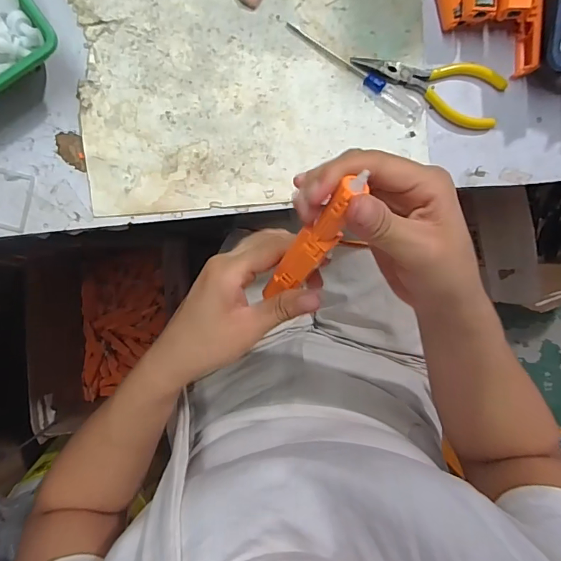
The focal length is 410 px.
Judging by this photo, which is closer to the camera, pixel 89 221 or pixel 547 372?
pixel 89 221

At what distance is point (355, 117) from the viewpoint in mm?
340

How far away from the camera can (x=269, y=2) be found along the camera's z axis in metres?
0.32

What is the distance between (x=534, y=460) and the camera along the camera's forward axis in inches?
12.83

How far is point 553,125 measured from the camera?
35.9 cm

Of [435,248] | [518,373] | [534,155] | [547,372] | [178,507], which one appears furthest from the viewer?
[547,372]

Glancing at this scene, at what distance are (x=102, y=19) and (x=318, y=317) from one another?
338mm

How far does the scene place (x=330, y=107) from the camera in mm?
337

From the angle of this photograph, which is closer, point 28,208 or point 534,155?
point 28,208

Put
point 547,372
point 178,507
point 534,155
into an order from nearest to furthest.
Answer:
point 178,507 → point 534,155 → point 547,372

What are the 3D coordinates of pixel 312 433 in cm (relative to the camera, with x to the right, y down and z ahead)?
(2.7, 12.9, 34.8)

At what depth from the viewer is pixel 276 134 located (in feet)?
1.09

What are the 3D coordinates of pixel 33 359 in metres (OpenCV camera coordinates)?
(-0.434, 0.138, 0.704)

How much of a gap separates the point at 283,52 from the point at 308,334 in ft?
0.91

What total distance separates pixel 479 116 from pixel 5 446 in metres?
1.13

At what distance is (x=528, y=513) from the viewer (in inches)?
10.71

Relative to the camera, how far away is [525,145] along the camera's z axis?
1.175 ft

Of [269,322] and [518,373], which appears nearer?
[269,322]

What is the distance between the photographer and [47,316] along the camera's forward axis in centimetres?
73.9

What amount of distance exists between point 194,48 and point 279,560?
0.35 m

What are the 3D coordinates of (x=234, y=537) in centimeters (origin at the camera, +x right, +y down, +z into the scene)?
(-2.6, 14.4, 22.8)

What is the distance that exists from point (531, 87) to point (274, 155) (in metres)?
0.22
